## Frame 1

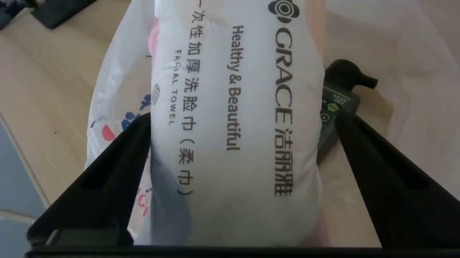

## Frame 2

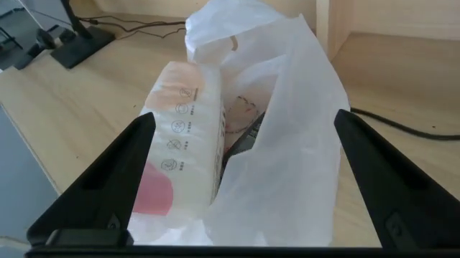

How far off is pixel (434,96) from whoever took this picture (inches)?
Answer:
12.9 inches
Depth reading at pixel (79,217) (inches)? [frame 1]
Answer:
2.6 inches
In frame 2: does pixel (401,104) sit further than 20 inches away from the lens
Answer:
No
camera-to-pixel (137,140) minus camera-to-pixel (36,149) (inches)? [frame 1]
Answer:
-8.6 inches
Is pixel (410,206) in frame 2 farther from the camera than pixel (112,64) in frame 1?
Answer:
No
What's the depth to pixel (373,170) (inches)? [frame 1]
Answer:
3.6 inches
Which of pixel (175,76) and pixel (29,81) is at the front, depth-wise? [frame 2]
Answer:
Pixel (175,76)
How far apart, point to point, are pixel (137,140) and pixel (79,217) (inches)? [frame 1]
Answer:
1.5 inches
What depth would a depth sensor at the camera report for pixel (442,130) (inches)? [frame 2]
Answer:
11.5 inches
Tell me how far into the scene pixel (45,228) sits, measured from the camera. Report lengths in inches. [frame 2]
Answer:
2.5 inches
